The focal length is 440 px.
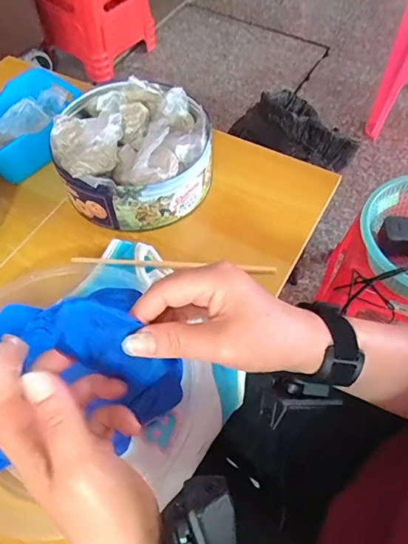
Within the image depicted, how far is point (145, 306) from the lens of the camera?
0.290 m

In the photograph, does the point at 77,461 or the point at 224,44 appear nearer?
the point at 77,461

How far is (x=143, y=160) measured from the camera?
1.485 ft

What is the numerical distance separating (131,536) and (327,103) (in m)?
1.339

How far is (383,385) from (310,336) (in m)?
0.091

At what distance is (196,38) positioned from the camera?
146.5cm

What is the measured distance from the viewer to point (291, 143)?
3.028ft

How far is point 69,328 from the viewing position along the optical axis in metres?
0.423

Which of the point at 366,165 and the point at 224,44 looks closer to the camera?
the point at 366,165

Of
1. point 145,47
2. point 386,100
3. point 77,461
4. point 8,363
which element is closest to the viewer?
point 77,461

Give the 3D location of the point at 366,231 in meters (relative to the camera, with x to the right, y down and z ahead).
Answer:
(0.254, -0.063, 0.683)

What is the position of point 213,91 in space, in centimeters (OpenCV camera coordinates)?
(3.1, -56.1, 135.4)

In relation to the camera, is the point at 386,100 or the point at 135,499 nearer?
the point at 135,499

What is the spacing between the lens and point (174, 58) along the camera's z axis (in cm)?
142.8

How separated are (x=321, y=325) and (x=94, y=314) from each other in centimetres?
22.7

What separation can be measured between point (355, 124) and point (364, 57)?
1.056 feet

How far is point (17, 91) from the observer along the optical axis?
0.574m

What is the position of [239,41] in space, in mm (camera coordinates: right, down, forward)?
(117, -767, 1448)

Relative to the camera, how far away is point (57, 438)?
23.8 centimetres

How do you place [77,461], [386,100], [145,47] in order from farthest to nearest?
[145,47]
[386,100]
[77,461]

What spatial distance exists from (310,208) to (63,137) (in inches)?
12.05

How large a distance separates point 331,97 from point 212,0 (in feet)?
1.932

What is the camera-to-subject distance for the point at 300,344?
302 mm
